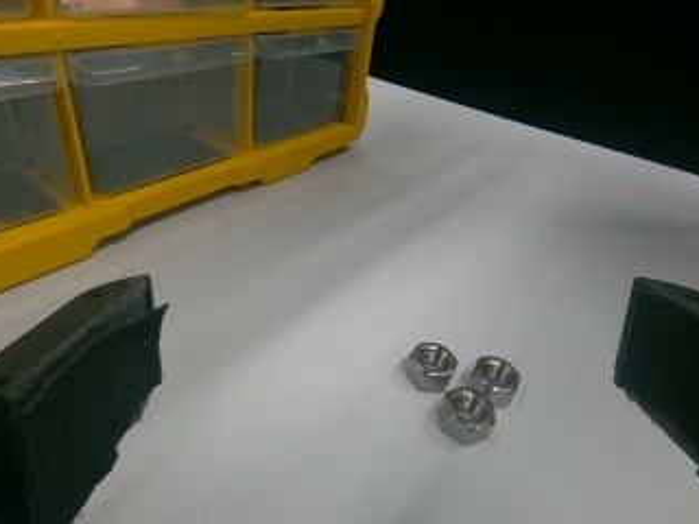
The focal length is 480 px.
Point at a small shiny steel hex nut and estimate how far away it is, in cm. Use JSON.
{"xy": [494, 376], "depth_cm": 21.8}
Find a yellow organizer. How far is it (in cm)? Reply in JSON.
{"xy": [22, 66], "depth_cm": 20.7}
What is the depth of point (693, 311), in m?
0.08
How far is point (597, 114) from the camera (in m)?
1.05
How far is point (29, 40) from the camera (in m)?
0.20
